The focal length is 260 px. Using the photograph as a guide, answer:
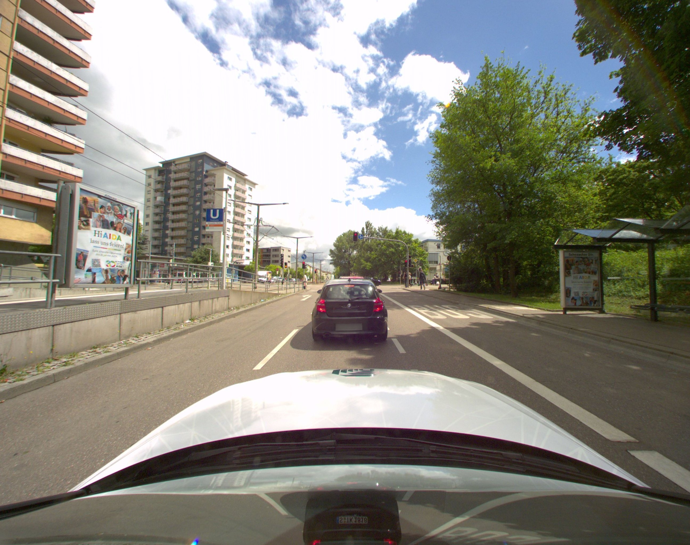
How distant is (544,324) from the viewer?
7.33m

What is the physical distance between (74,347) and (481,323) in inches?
368

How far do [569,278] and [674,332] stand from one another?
327cm

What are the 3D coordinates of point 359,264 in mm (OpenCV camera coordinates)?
(2687, -1675, 72110)

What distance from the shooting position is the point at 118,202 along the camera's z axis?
5.48m

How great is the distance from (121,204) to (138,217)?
1.73ft

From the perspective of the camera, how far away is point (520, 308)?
10072 millimetres

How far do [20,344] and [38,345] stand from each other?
0.78 feet

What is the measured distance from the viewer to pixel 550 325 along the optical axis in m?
7.10

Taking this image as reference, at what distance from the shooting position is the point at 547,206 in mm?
15628

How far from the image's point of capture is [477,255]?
22045mm

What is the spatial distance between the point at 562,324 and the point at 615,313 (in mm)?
3708

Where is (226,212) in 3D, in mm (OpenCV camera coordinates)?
(-4909, -2295, 10319)

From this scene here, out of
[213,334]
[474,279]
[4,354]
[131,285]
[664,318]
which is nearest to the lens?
[4,354]

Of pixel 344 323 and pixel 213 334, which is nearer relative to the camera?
pixel 344 323

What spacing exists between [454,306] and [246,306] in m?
9.41

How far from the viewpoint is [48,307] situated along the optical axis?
15.0 feet

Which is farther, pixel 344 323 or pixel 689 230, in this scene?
pixel 689 230

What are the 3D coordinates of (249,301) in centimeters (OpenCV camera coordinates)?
(-484, 147, 1243)

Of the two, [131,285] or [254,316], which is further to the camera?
[254,316]

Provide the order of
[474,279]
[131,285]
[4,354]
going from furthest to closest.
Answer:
[474,279], [131,285], [4,354]

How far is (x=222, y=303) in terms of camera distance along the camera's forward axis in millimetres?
9792

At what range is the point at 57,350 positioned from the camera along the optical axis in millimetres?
4286
